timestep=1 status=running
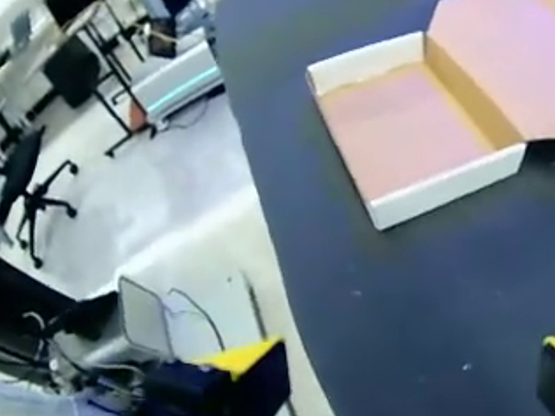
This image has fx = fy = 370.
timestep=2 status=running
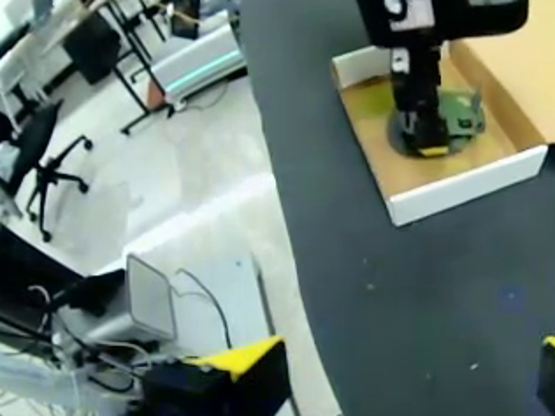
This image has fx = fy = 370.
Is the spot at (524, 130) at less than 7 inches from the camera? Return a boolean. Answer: False
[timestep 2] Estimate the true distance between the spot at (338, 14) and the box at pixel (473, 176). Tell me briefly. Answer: Close to 14.9 inches.
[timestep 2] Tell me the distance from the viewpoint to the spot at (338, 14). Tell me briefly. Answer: Close to 19.9 inches.
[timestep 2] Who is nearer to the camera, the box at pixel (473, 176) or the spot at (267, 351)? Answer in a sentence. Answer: It's the spot at (267, 351).
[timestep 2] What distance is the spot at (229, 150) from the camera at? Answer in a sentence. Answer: Its depth is about 61.8 inches.
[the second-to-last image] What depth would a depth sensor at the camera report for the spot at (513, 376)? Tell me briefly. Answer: About 8.0 inches.
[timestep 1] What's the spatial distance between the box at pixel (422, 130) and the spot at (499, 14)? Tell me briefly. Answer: Approximately 6.7 inches.
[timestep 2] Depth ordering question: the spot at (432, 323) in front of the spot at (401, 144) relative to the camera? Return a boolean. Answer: True
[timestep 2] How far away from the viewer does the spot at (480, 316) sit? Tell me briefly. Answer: Roughly 9.2 inches from the viewpoint.
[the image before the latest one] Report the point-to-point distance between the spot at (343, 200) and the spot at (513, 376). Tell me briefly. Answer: Approximately 8.3 inches.
